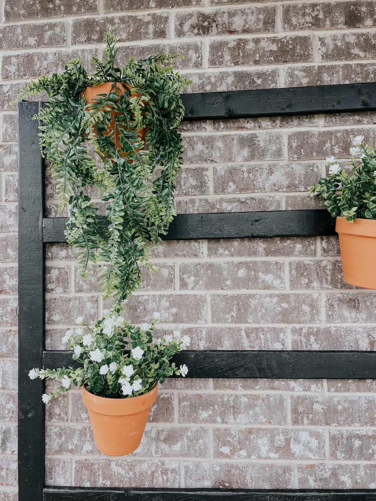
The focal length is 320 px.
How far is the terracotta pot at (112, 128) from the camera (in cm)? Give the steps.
Edges: (101, 83), (143, 141)
Physical size ≈ 19.7 cm
Size in pixels = √((143 − 101)² + (141 − 83)²) = 72 px
Depth = focal length × physical size / size in pixels = 320 × 19.7 / 72 = 87.6 cm
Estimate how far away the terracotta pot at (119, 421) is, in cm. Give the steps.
Edges: (81, 393), (157, 393)
Physical size ≈ 20.9 cm
Size in pixels = 157 − 81 = 76 px
Depth = focal length × physical size / size in pixels = 320 × 20.9 / 76 = 88.0 cm
